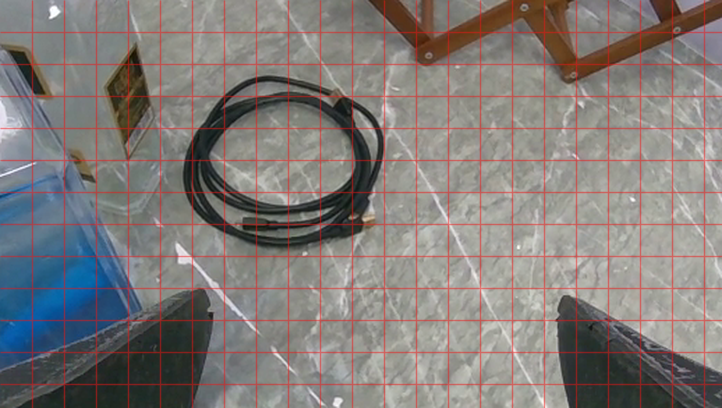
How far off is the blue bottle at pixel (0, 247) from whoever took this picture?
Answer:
19.4 cm
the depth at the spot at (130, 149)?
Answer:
44.0 cm
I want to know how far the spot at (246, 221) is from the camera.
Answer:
48.1 cm
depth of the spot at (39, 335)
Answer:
22.9 cm
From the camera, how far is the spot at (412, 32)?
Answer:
60.3 cm
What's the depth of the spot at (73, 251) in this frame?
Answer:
21.6 cm
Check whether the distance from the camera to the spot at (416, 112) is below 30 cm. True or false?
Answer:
False
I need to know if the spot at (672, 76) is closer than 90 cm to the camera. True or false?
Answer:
True
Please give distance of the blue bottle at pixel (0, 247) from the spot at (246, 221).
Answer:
28.8 cm
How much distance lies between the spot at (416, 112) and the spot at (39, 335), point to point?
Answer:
41.8 cm
